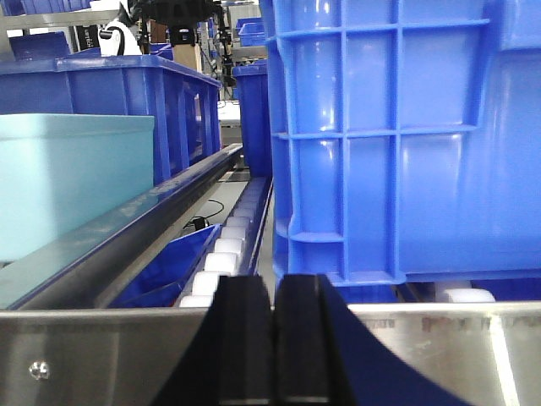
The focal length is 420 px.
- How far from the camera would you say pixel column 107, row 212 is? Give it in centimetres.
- Roughly 39.8 centimetres.
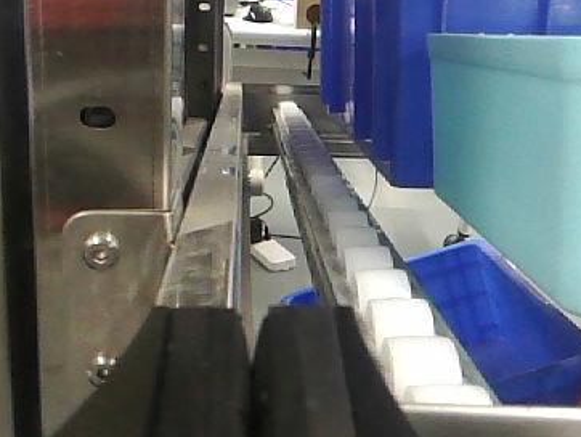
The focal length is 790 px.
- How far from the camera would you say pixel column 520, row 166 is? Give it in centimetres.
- Roughly 37.2 centimetres.
